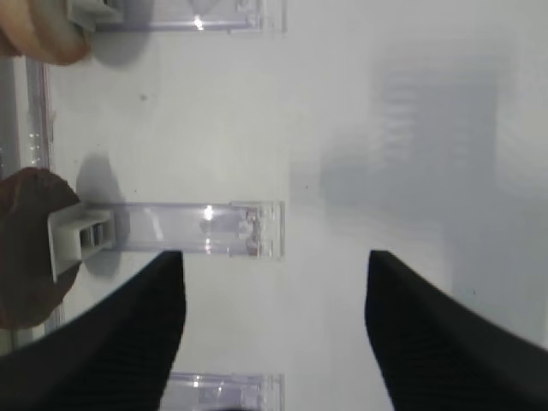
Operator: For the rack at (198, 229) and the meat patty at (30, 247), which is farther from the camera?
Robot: rack
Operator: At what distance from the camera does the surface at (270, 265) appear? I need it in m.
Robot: 0.294
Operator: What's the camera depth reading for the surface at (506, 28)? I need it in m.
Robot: 0.256
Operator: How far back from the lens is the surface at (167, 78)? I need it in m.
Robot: 0.281
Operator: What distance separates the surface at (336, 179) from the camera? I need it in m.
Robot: 0.280
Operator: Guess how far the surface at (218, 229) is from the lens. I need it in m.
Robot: 0.294
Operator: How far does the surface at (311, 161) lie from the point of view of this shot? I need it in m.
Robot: 0.280
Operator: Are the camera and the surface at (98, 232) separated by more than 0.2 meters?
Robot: yes
